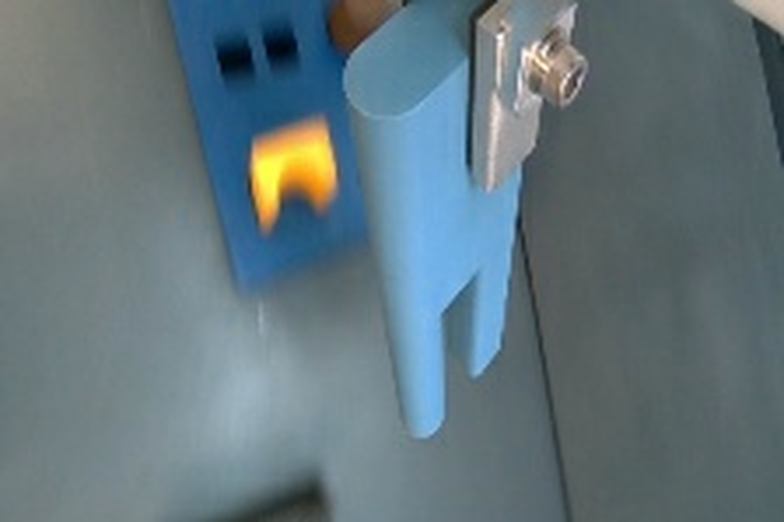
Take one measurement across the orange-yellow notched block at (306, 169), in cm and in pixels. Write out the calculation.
Physical size ≈ 5.0 cm
Edge pixels: (255, 187), (335, 160)
Size in the image = √((335 - 255)² + (187 - 160)²) = 84 px
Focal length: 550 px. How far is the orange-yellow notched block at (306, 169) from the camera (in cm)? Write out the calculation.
Depth = focal length × physical size / size in the image = 550 × 5.0 / 84 = 32.7 cm
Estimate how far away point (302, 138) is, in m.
0.342
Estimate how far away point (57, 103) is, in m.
0.384
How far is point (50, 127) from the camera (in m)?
0.381
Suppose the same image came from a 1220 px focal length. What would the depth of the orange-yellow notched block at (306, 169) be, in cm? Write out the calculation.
Depth = focal length × physical size / size in the image = 1220 × 5.0 / 84 = 72.6 cm
